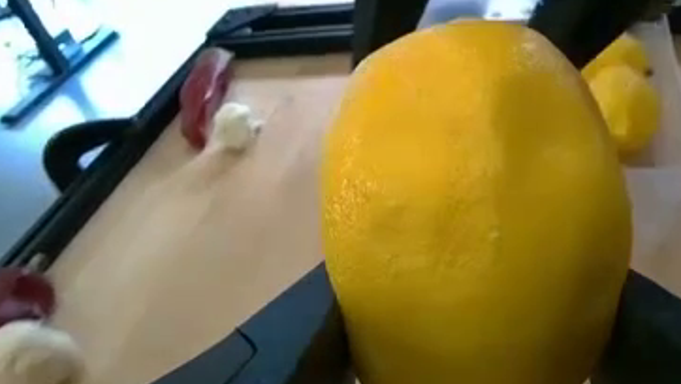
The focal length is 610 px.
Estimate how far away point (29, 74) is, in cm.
290.7
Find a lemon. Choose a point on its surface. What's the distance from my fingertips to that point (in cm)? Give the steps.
Where the fingertips would meet: pixel (477, 283), depth: about 11.0 cm
Lemon: pixel (476, 224), depth: about 7.8 cm
Ahead = object depth - fingertip depth = 7.8 - 11.0 = -3.2 cm
Right of the fingertips: about -0.3 cm
Down from the fingertips: about -1.3 cm
Distance = sqrt(ahead^2 + right^2 + down^2) = sqrt((-3.2)^2 + (-0.3)^2 + (-1.3)^2) = 3.5 cm
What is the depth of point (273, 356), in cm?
6.7
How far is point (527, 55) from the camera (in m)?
0.087
